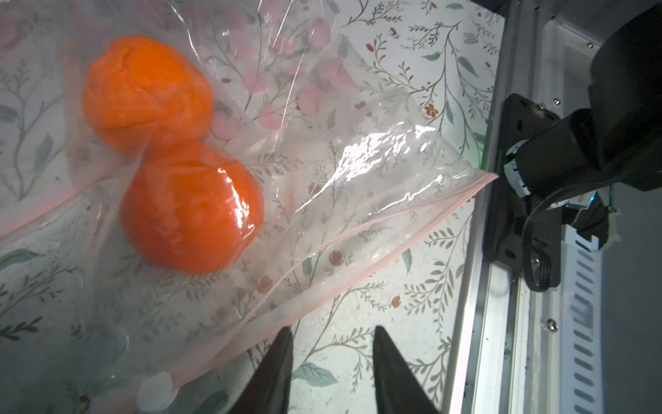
What's the horizontal offset of the orange at x=148, y=97 from the tool tip in this view in inches? Round it.

left: 4 inches

In the direction the gripper is pointing, how far off is the orange at x=148, y=97 in inches? Round it.

3 inches

To line the tool tip up with the orange at x=148, y=97, do you move up or down in the image?

up

